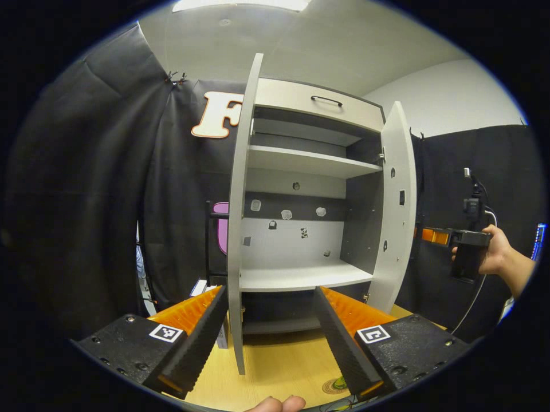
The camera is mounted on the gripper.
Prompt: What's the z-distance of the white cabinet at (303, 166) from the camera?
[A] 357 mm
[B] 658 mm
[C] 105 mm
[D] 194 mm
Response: [B]

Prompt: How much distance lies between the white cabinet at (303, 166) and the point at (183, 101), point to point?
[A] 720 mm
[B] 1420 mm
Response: [A]

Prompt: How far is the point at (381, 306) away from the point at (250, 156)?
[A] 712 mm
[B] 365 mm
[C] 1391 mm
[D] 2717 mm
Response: [A]

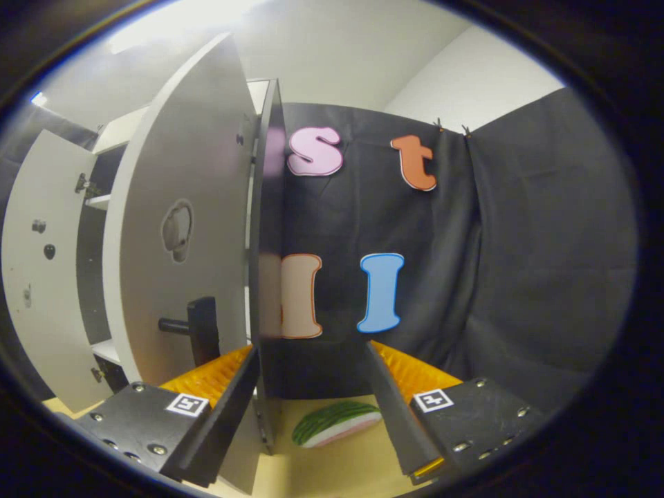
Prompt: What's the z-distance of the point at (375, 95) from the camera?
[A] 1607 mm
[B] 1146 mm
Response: [A]

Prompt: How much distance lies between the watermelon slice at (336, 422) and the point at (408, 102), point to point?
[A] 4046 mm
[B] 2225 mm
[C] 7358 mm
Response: [B]

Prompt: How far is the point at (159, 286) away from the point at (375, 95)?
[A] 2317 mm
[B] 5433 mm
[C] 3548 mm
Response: [A]

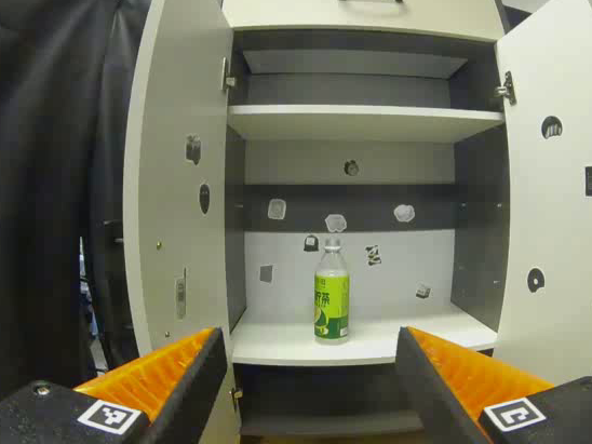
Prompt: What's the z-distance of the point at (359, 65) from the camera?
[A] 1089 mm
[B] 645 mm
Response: [B]

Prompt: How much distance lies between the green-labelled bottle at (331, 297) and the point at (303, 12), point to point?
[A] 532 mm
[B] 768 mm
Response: [A]

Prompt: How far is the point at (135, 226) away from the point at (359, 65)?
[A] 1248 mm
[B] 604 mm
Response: [B]

